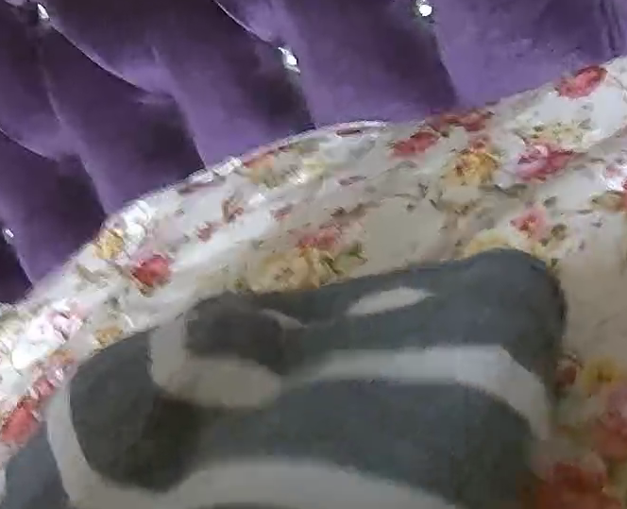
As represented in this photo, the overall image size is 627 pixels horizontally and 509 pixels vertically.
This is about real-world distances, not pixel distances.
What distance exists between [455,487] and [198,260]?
0.24 meters

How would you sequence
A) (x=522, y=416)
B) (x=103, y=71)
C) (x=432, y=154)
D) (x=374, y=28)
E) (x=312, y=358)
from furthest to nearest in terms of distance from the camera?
(x=103, y=71)
(x=374, y=28)
(x=432, y=154)
(x=312, y=358)
(x=522, y=416)

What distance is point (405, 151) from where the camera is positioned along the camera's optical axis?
0.31 metres

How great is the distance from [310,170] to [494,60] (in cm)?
10.4

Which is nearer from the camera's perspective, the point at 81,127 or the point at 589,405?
the point at 589,405

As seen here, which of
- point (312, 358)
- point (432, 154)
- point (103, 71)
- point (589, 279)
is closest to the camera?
point (312, 358)

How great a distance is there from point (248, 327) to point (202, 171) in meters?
0.31

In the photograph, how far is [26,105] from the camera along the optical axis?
46.7 centimetres

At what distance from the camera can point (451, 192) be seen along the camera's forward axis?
0.26 metres

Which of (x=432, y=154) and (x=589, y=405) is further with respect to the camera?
(x=432, y=154)

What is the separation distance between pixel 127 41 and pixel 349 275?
26.0 cm

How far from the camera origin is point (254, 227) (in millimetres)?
325

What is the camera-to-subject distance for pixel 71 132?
0.47 m

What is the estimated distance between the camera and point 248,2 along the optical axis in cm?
38.3

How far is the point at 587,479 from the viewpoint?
136 millimetres

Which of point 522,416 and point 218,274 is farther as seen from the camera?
point 218,274

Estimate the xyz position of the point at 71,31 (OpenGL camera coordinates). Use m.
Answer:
(-0.158, 0.153, -0.435)

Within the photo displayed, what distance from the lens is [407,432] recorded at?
113mm

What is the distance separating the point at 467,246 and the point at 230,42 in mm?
241

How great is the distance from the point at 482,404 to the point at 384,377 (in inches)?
0.77

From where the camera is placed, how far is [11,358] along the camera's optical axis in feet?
1.21

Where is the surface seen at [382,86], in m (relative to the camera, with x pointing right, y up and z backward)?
(0.037, 0.090, -0.369)

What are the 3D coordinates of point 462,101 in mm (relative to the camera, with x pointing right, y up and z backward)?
(74, 79, -346)
